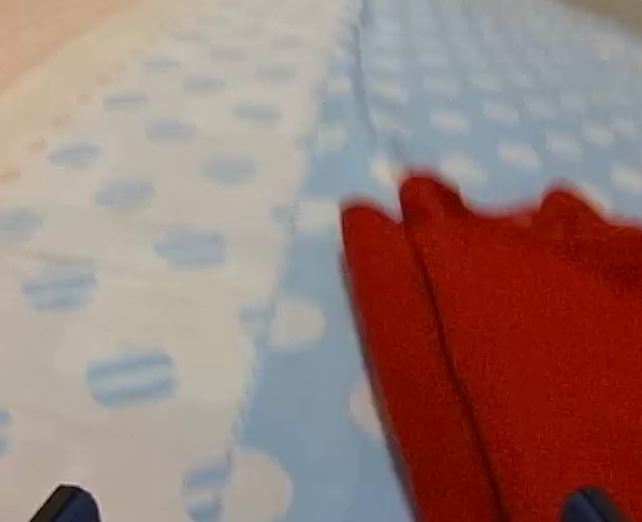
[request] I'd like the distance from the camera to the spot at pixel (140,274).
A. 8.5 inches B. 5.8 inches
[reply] A
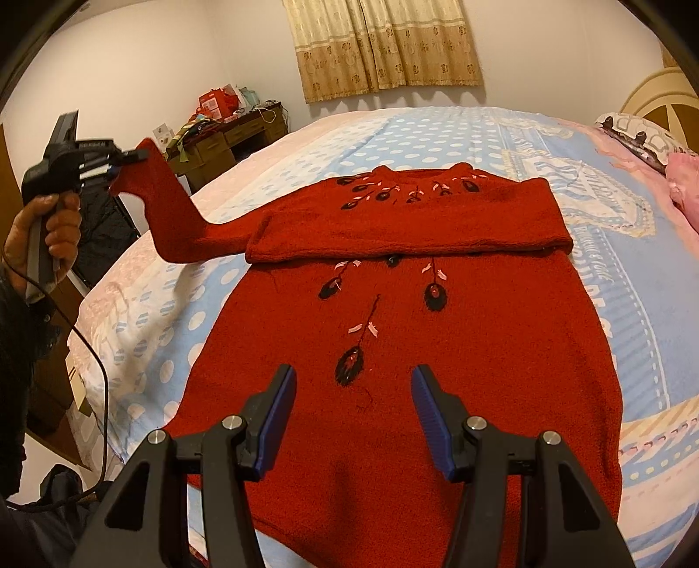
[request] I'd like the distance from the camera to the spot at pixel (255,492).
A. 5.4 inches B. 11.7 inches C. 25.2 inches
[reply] A
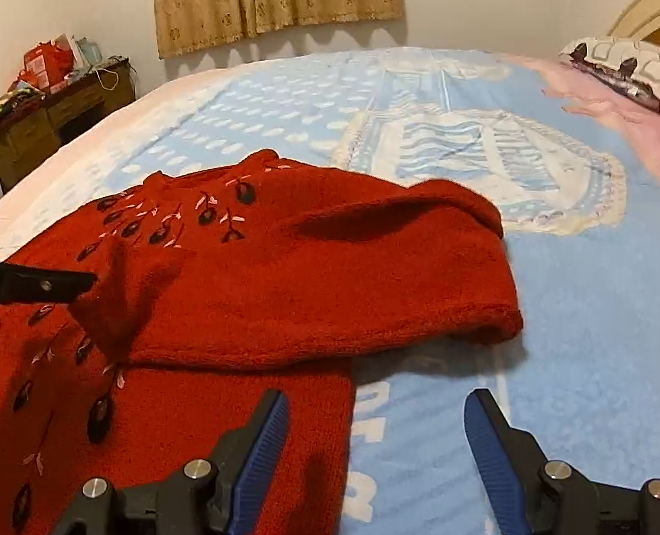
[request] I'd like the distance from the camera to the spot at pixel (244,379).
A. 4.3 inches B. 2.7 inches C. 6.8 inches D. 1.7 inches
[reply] C
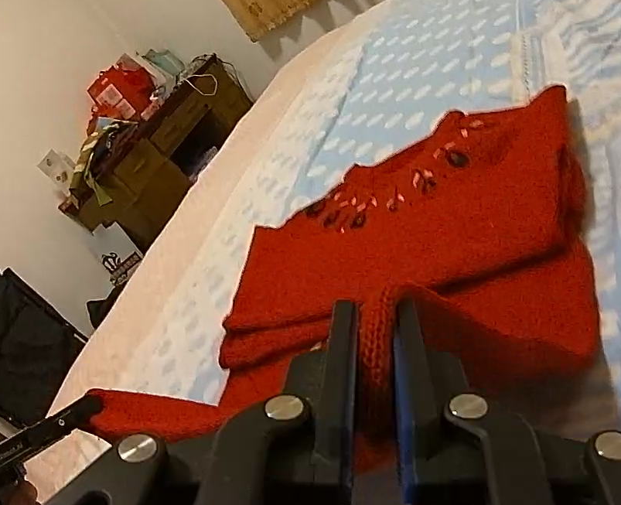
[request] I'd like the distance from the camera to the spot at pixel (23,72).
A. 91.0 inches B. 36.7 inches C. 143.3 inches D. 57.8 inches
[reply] A
